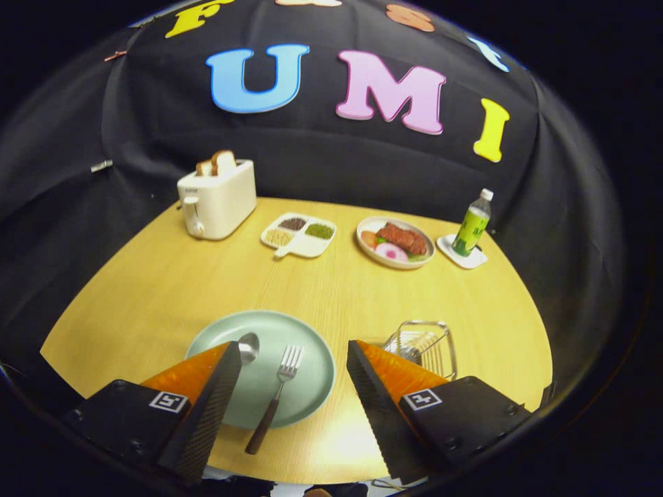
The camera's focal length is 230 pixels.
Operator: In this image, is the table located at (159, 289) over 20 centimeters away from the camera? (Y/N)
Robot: Y
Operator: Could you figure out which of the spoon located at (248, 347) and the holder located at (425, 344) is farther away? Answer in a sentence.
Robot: Seen from the camera, of the spoon located at (248, 347) and the holder located at (425, 344) the further one is the holder.
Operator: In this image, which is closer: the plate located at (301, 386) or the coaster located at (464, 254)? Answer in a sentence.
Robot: Of the plate located at (301, 386) and the coaster located at (464, 254), the camera is closer to the plate.
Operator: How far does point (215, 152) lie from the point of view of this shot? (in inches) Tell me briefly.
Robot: From the lens, point (215, 152) is about 24.7 inches away.
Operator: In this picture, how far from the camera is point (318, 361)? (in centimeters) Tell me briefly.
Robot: Along the camera's viewing axis, point (318, 361) is 26.9 centimeters out.
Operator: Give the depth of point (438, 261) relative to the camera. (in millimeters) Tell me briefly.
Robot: The distance between the lens and point (438, 261) is 529 millimeters.
